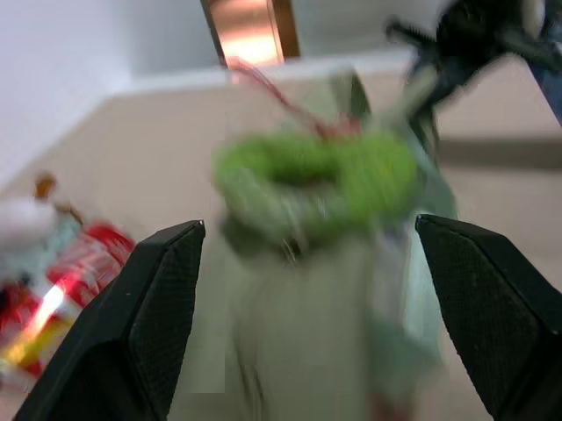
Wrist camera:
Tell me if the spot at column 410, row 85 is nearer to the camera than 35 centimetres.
Yes
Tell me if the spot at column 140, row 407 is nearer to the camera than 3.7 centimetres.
No
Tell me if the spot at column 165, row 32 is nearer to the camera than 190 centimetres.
Yes
